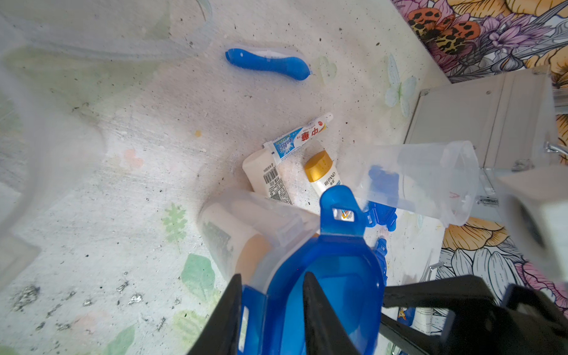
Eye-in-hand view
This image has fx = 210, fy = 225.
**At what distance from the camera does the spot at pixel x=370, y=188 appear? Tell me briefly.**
Somewhere near 27 centimetres.

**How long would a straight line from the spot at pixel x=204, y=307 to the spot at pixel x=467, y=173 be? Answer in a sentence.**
I'd say 31 centimetres.

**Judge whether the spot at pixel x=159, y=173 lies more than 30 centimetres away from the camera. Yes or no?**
no

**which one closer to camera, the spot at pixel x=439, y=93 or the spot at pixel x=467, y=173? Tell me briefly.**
the spot at pixel x=467, y=173

